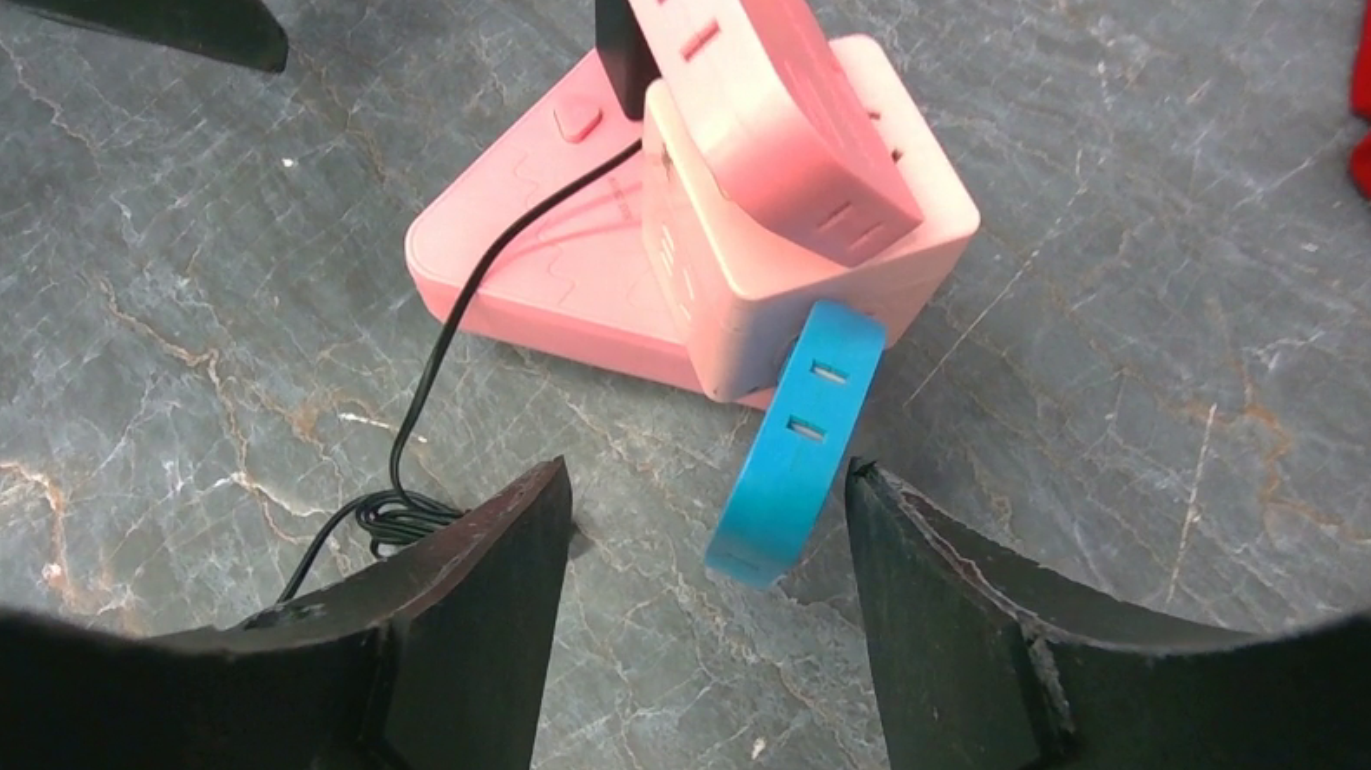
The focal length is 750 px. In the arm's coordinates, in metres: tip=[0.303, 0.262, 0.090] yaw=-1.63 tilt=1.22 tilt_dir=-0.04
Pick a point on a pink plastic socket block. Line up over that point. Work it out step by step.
Pink plastic socket block: at (781, 132)
Going straight down, the gripper lands at: (729, 534)
Error right in the image ≈ 0.015 m
Error up in the image ≈ 0.038 m
Image right, in the arm's axes = (cos(yaw), sin(yaw)) = (cos(-1.63), sin(-1.63)) = (-0.059, -0.998)
Image up, in the arm's axes = (-sin(yaw), cos(yaw)) = (0.998, -0.059)
Move = error right × image right + error up × image up = 0.015 × (-0.059, -0.998) + 0.038 × (0.998, -0.059) = (0.037, -0.017) m
Goal = tip + move = (0.303, 0.262) + (0.037, -0.017) = (0.340, 0.245) m
Distance to move = √(0.037² + (-0.017)²) = 0.041 m
Lined up already (within 0.02 m)? 0.041 ≥ 0.02, so no
